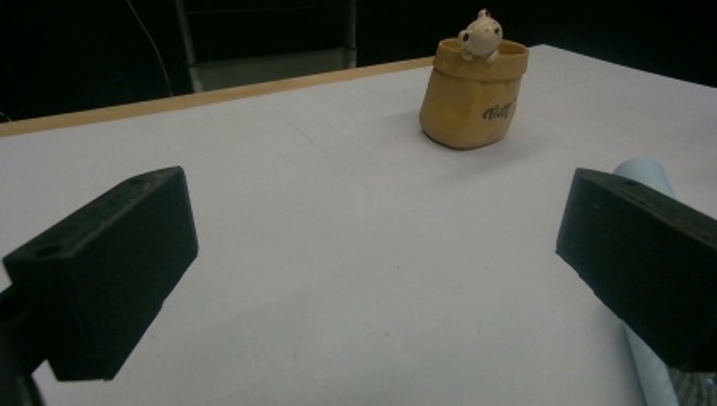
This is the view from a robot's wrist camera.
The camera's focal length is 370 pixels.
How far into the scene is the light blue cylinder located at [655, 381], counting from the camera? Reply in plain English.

The range from the camera to the light blue cylinder located at [655, 381] is 13.9 cm.

